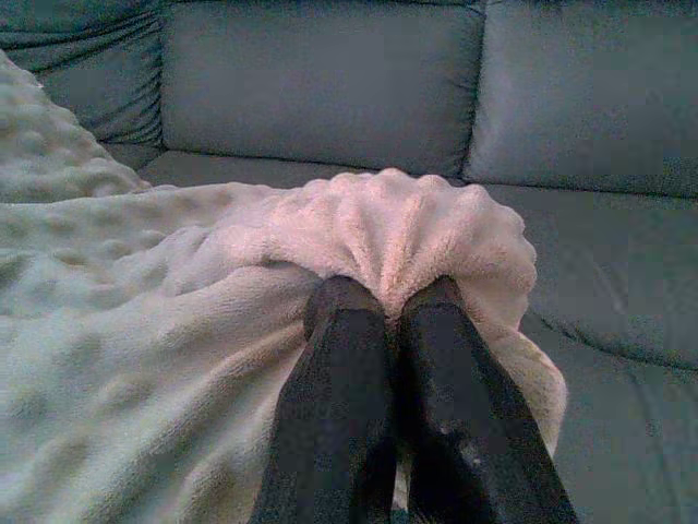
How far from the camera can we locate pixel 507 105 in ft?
2.237

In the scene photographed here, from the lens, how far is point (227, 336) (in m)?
0.102

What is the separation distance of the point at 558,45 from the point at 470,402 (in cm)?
73.8

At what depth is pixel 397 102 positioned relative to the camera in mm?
709

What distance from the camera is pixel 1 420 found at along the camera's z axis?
90mm

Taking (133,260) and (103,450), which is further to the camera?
(133,260)

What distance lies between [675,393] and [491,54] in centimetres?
52.7

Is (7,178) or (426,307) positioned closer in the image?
(426,307)

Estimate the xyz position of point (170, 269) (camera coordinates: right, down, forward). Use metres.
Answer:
(-0.053, 0.004, 0.130)

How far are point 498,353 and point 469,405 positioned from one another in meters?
0.045

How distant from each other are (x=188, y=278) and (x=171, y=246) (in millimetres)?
25

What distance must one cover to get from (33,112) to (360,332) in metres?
0.207

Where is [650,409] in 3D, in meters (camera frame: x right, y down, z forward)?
(0.276, 0.140, 0.399)

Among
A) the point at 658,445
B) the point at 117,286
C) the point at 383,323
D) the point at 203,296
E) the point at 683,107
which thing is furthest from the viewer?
the point at 683,107

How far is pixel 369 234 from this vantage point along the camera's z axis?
0.325 ft

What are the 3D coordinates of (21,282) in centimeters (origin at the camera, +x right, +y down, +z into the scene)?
(-9.7, 0.8, 13.0)

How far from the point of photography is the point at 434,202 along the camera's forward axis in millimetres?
109

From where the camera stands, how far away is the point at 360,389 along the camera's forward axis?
0.061m

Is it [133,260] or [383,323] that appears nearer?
[383,323]

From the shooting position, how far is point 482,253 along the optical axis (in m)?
0.102

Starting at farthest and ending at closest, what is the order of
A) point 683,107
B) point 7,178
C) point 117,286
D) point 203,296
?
point 683,107, point 7,178, point 117,286, point 203,296

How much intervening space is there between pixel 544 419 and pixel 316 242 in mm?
66

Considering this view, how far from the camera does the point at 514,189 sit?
70.1cm
